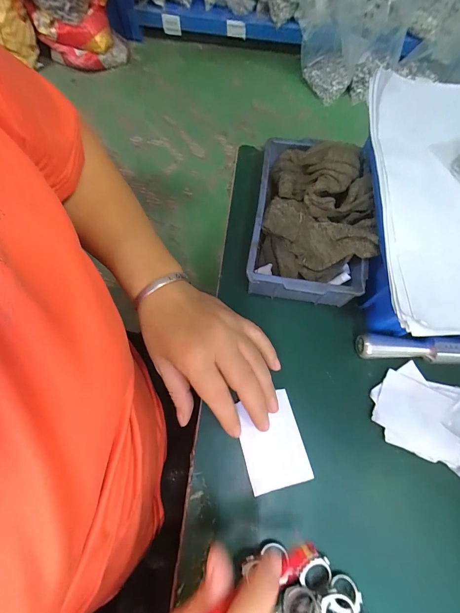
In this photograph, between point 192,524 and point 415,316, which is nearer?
point 415,316

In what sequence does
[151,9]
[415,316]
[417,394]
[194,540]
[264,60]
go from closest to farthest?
[415,316], [194,540], [417,394], [264,60], [151,9]

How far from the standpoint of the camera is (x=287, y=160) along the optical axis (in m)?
0.293

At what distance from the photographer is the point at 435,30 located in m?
1.088

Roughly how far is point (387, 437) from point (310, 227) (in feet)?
0.605

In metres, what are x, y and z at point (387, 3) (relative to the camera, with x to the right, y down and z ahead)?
(0.542, -1.047, 1.066)

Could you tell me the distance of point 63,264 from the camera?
6.89 inches

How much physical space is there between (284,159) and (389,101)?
0.092 m

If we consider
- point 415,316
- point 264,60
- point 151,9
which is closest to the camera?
point 415,316

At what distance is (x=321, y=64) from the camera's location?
1.253m

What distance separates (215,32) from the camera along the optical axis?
5.294 ft

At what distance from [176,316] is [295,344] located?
0.369 feet

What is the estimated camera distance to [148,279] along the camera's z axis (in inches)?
10.43

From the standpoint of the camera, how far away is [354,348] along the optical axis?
280mm

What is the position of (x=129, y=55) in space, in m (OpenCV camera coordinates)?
(-0.624, -1.562, 1.919)

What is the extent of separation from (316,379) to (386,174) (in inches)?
6.74

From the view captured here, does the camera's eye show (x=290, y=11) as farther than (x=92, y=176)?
Yes

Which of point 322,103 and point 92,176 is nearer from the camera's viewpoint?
point 92,176

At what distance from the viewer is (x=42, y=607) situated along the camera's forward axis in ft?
0.527

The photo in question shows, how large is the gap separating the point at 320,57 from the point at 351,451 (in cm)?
149.6

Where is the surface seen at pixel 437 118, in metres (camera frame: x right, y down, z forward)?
(0.160, -0.145, 0.239)

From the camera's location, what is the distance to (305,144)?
28.1cm

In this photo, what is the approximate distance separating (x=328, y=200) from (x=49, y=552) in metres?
0.299
